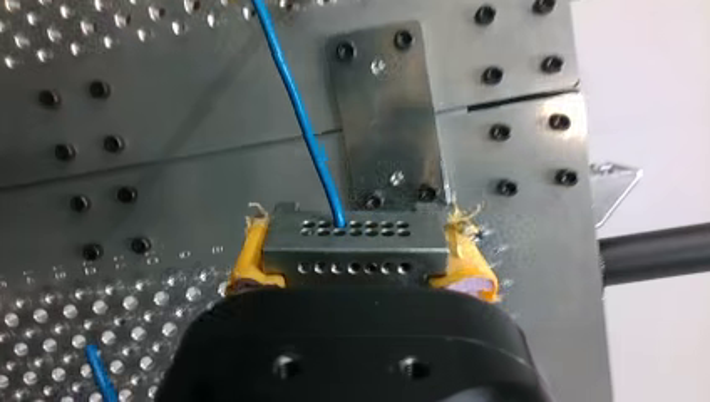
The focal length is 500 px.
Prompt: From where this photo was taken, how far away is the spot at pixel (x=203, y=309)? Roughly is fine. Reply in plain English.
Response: Maybe 30 centimeters.

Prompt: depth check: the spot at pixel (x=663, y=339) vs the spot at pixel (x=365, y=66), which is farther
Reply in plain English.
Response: the spot at pixel (x=663, y=339)

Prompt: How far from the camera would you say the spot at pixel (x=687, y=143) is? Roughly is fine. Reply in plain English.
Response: It's roughly 30 centimeters from the lens.

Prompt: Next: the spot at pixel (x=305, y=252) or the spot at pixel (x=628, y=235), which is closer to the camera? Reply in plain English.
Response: Looks like the spot at pixel (x=305, y=252).

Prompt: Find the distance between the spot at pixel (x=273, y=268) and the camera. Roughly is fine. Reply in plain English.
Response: The depth is 11 centimeters.

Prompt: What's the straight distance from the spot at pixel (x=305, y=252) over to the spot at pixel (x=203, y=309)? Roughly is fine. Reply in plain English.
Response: They're about 21 centimeters apart.

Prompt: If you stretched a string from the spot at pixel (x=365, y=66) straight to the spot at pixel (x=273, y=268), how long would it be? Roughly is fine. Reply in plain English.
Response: Best guess: 17 centimeters.

